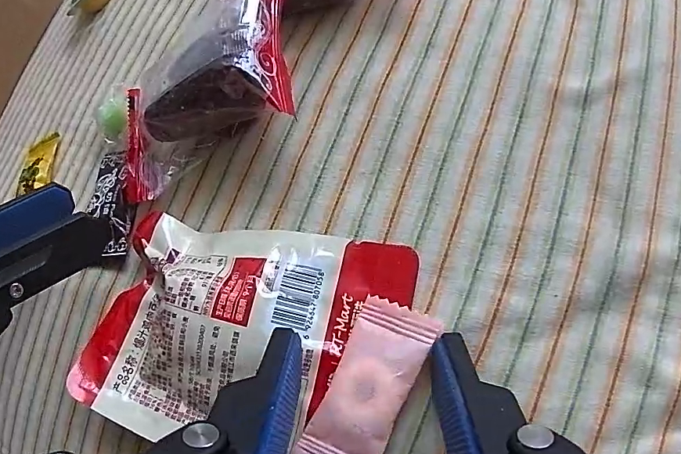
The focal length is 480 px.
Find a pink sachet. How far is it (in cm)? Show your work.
Location: (367, 393)
Opposite edges: (334, 374), (401, 406)
Apparent span = √((401 − 334)² + (406 − 374)²) = 74 px
Physical span ≈ 2.0 cm
Distance = focal length × physical span ÷ apparent span = 480 × 2.0 ÷ 74 = 13.0 cm
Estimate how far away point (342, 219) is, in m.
0.145
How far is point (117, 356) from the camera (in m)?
0.139
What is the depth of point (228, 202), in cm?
16.0
